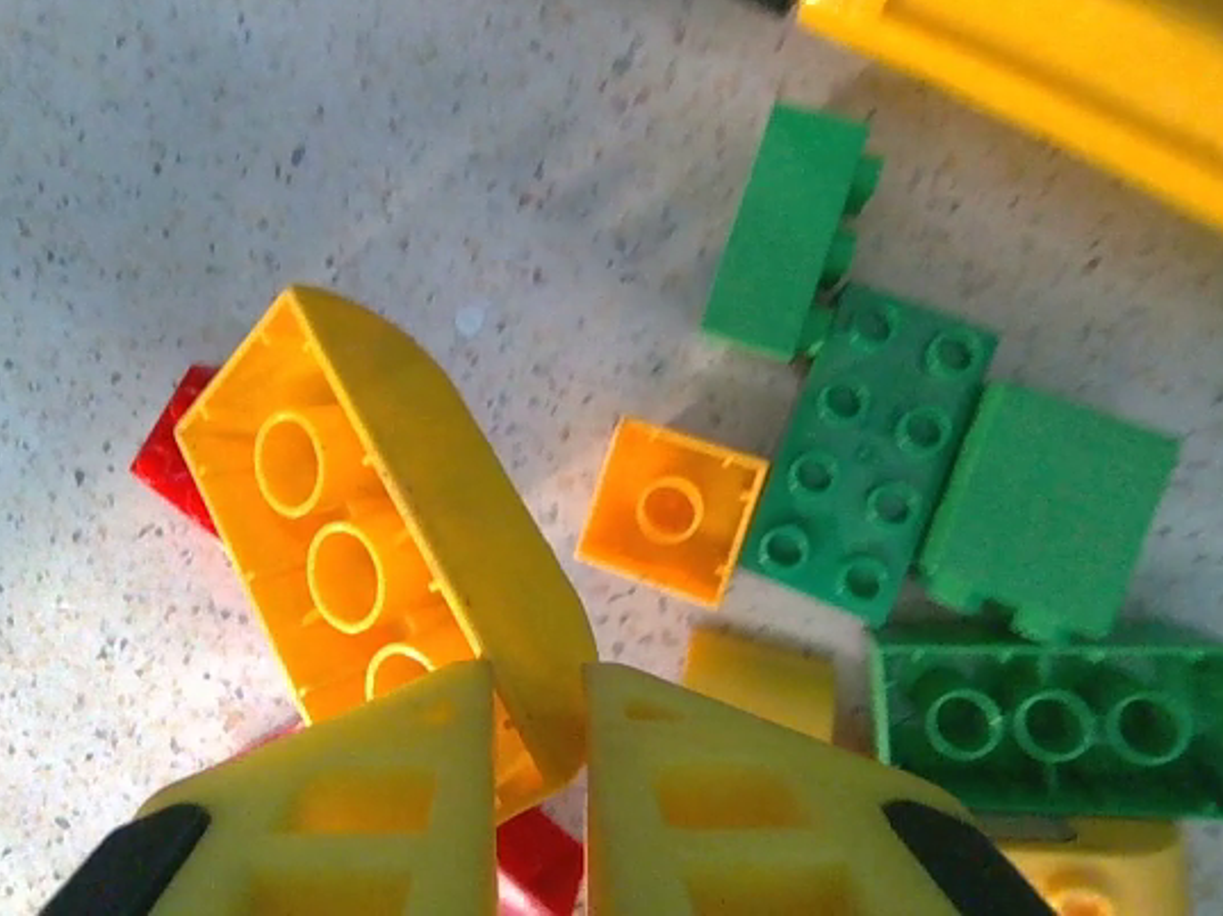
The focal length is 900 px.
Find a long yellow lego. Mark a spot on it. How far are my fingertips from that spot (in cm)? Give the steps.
Where the fingertips would meet: pixel (540, 709), depth: about 9.3 cm
Long yellow lego: pixel (367, 529), depth: about 10.6 cm
Ahead = object depth - fingertip depth = 10.6 - 9.3 = 1.3 cm
Right of the fingertips: about -2.0 cm
Down from the fingertips: about -1.7 cm
Distance = sqrt(ahead^2 + right^2 + down^2) = sqrt(1.3^2 + (-2.0)^2 + (-1.7)^2) = 2.9 cm
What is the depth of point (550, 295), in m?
0.214
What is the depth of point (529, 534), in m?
0.108
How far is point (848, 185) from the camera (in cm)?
17.0
